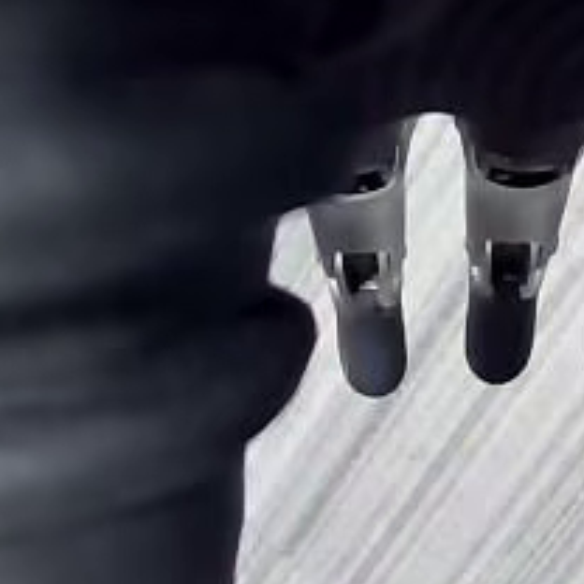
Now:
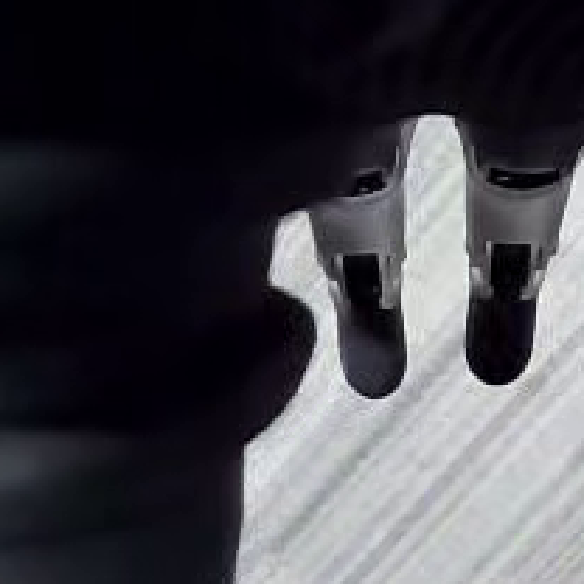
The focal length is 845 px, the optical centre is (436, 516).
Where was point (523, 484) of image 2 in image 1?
[508, 464]
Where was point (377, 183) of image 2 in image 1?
on the gripper
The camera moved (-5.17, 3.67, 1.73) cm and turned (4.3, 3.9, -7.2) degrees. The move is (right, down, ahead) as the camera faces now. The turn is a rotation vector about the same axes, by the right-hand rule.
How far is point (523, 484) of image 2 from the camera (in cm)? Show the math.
Match in image 1: (508, 464)
Lens distortion: small
Corrected for the turn = (508, 464) rotated by (-4.3, -3.9, 7.2) degrees = (452, 533)
Parallax in x = 452 - 523 = -71 px
Pixels from centre = 452 - 436 = 16 px
Depth = (focal length * move right - pixels from centre * move ahead) / parallax = (845 * (-5.17) - 16 * 1.73) / (-71) = (-4368.65 - 27.68) / (-71) = -4396.33 / (-71) = 61.9 cm
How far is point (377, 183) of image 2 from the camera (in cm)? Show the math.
Match in image 1: it moves with the camera, so can't triangulate
Depth by eye ≈ 13.8 cm
